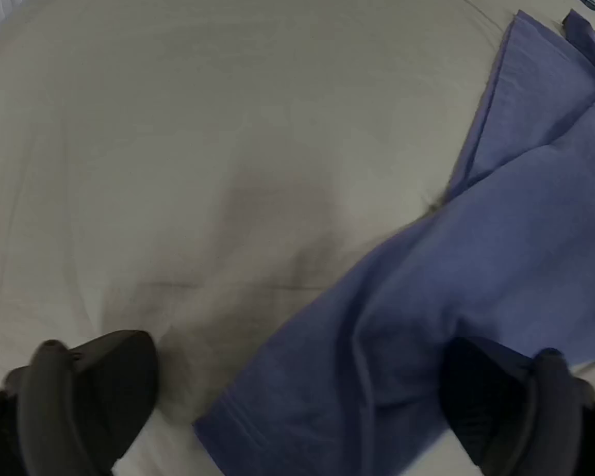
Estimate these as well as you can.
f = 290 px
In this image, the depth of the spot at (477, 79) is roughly 6.2 inches.
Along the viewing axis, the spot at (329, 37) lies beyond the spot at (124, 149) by 1.3 inches.
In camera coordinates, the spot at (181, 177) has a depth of 5.0 inches.
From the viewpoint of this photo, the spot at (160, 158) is 5.1 inches away.
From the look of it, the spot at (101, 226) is 4.6 inches from the camera.
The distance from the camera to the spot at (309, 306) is 4.1 inches.
